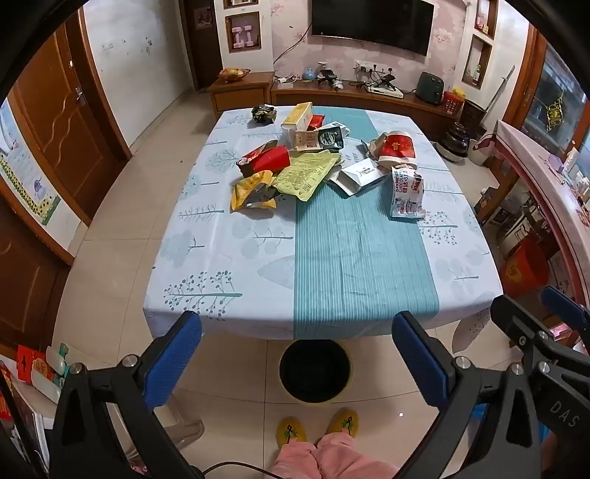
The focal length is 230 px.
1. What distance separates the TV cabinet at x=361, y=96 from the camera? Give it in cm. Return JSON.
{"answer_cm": 146.9}
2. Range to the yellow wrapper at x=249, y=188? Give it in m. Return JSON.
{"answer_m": 0.391}
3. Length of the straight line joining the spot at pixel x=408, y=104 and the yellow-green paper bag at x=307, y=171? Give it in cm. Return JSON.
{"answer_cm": 180.6}
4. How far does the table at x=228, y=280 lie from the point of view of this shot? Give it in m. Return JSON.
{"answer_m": 0.325}
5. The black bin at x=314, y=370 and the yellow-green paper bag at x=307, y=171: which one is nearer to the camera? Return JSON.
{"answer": "yellow-green paper bag"}
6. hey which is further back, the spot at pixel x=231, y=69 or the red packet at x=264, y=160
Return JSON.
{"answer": "spot at pixel x=231, y=69"}
